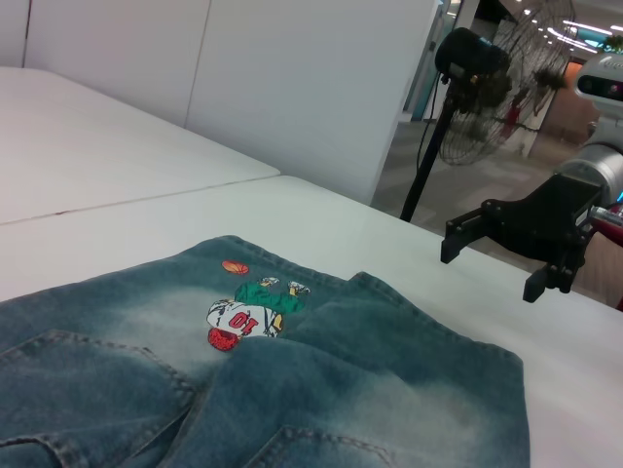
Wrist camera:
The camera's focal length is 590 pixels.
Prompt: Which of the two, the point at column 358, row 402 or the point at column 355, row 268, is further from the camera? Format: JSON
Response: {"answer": "point at column 355, row 268"}

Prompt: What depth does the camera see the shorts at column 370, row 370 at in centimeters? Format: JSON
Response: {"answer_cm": 45.6}

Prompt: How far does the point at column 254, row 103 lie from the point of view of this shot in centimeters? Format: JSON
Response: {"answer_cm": 104.5}

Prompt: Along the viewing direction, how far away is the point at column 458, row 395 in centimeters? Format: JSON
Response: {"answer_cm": 46.9}

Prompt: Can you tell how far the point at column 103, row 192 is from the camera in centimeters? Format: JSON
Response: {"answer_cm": 67.8}

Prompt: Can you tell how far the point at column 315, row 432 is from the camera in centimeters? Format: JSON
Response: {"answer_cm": 37.7}

